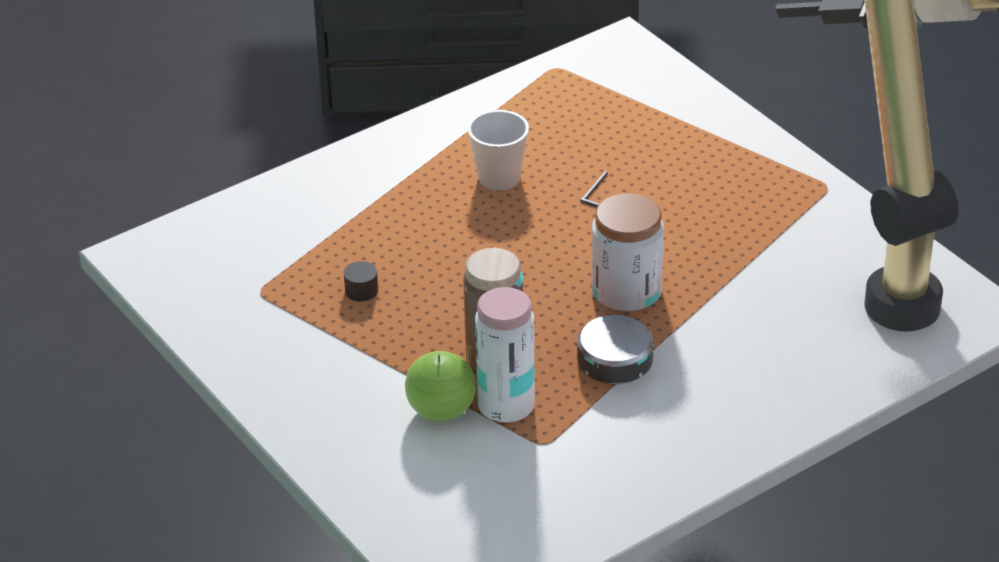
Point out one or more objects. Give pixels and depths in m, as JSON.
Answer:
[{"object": "jar", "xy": [627, 252], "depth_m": 2.738}]

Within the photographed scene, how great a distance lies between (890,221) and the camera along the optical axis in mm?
2689

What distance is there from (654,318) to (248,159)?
140.5 cm

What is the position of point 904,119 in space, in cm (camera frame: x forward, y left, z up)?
(264.0, -43.9, 17.4)

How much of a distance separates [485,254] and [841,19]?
496 millimetres

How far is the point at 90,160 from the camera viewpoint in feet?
13.275

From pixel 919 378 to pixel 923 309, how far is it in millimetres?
86

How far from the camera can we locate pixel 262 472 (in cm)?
347.5

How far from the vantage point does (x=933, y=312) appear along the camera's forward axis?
2.760 m

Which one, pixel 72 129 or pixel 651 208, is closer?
pixel 651 208

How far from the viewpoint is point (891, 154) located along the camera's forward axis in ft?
8.741

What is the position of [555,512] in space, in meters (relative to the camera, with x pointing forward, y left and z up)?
(2.559, -0.059, -0.243)

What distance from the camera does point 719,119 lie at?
308.5cm

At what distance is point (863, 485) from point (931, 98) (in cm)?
95.0

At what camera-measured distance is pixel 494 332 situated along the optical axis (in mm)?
2577

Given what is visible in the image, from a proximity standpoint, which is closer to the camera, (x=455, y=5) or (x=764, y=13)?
(x=455, y=5)

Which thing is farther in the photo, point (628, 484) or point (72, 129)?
point (72, 129)

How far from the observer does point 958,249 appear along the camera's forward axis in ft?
12.570
